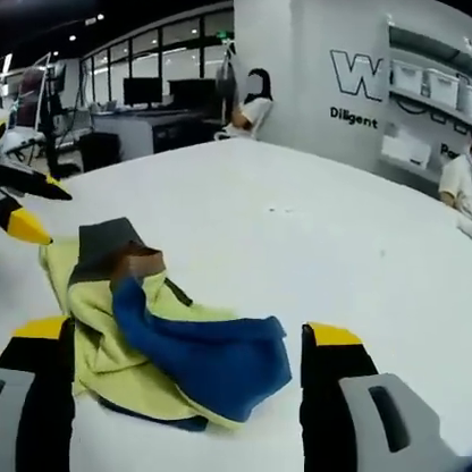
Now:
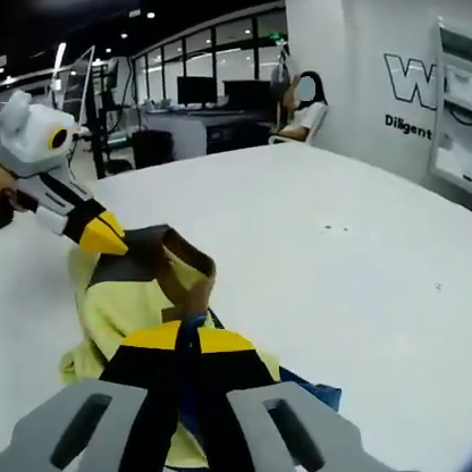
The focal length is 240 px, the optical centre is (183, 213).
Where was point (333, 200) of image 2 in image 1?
[277, 187]
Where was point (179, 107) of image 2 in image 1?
[125, 108]
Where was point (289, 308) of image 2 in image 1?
[246, 279]
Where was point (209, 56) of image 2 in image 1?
[155, 56]
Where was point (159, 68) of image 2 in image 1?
[105, 70]
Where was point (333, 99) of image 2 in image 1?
[278, 94]
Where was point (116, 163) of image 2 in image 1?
[64, 168]
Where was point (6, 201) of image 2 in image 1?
moved
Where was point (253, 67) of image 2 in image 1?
[198, 66]
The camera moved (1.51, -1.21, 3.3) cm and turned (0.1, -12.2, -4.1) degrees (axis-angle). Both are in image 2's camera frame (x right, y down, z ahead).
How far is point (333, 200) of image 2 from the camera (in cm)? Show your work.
Match in image 1: (277, 187)
Lens distortion: too large to triangulate
Depth ≈ 44.4 cm
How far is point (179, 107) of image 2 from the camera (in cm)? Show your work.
Match in image 1: (125, 108)
Lens distortion: too large to triangulate
Depth ≈ 259.1 cm
